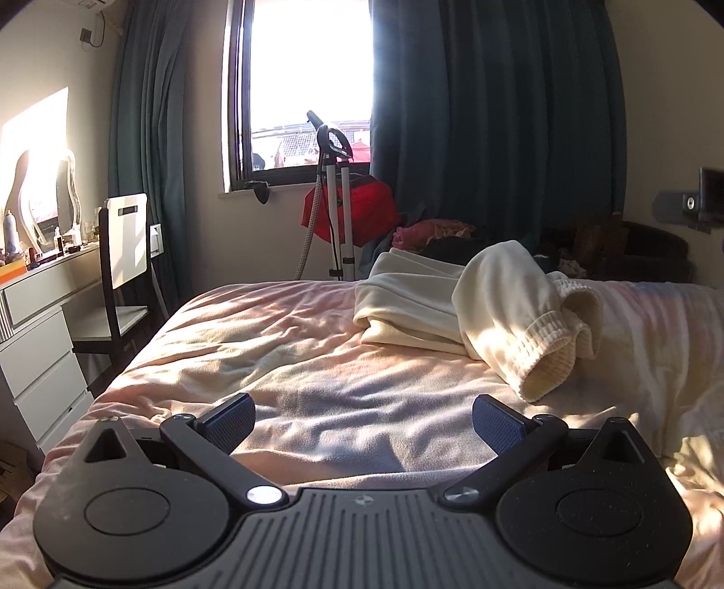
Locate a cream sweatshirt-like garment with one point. <480, 304>
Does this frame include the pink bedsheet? Yes
